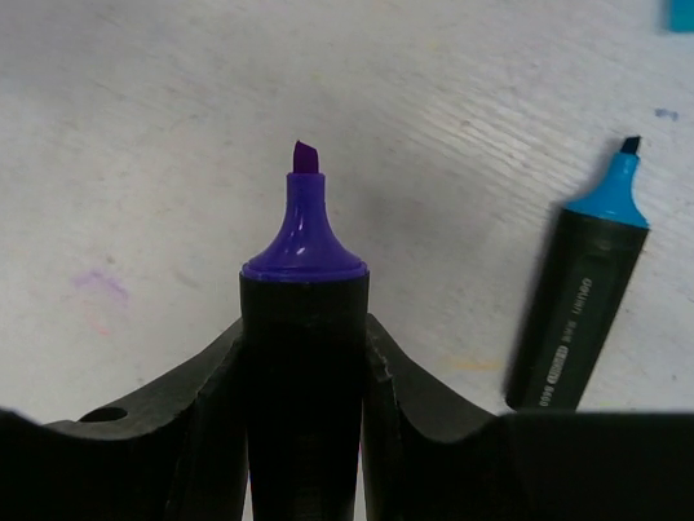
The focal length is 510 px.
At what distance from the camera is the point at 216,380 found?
94 mm

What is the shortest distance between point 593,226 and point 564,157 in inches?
1.13

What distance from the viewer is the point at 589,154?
174 mm

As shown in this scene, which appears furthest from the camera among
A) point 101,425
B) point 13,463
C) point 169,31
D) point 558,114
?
point 169,31

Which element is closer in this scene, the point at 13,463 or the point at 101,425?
the point at 13,463

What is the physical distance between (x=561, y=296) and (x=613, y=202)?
0.034 meters

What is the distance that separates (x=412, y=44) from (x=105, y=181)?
5.33 inches

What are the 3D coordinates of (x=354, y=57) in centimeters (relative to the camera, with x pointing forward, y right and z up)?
(18.4, 0.3, 7.3)

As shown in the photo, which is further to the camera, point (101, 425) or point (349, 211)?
point (349, 211)

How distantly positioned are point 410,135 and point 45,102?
0.154 metres

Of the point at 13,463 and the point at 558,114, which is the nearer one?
the point at 13,463

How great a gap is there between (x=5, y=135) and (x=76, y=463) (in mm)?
223

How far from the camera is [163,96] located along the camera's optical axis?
19.9 centimetres

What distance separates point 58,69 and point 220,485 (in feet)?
0.624

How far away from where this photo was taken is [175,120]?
0.656 ft

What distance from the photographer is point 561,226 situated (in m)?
0.169

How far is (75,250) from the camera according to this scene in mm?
217

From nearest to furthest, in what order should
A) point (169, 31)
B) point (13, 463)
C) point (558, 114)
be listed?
point (13, 463)
point (558, 114)
point (169, 31)

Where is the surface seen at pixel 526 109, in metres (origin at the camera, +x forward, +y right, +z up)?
(0.176, 0.062, 0.052)

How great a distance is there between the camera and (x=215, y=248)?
0.672ft

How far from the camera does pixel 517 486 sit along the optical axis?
3.8 centimetres

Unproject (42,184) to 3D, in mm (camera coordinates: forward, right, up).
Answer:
(216, -133, 33)

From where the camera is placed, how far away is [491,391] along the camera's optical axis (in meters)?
0.192
